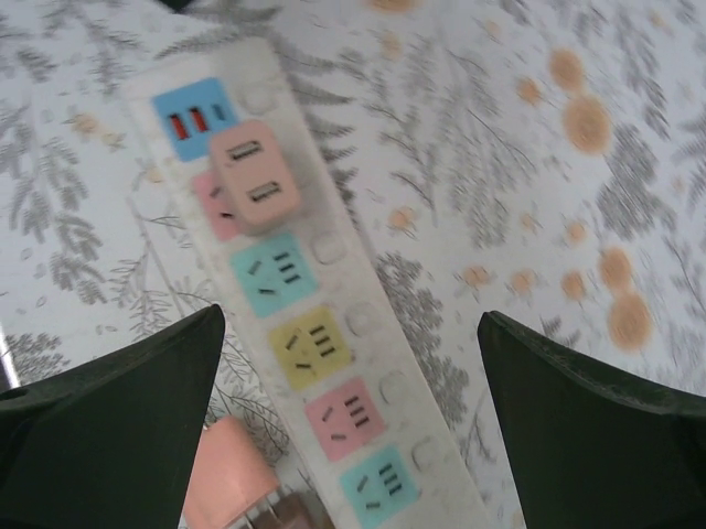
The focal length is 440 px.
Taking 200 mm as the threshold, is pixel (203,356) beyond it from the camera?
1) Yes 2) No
2)
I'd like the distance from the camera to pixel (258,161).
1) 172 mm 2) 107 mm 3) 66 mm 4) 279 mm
1)
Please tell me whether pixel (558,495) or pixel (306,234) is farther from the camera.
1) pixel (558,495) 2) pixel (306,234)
2)
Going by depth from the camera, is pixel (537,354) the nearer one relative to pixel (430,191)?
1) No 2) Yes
2)
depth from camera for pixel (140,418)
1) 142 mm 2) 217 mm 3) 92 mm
3)
